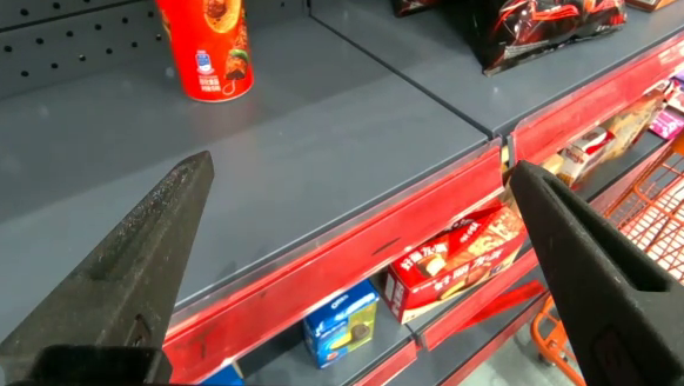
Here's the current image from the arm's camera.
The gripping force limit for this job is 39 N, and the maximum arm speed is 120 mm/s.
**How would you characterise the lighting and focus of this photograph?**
Adequately lit, with slightly soft focus.

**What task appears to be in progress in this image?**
A gripper appears to be handling or arranging packaged goods on store-style shelves.

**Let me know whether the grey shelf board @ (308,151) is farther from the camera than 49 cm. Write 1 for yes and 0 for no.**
0

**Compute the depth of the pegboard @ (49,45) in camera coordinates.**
About 33 cm.

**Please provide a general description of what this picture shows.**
Two dark gripper jaws extend over grey shelves with red front edges, which hold a red canister, boxes and packets, while part of an orange wire cart is visible at the right.

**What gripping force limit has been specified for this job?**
The specified gripping force limit is 39 N.

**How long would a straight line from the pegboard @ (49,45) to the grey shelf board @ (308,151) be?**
About 25 cm.

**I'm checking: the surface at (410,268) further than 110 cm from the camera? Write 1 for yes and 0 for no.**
0

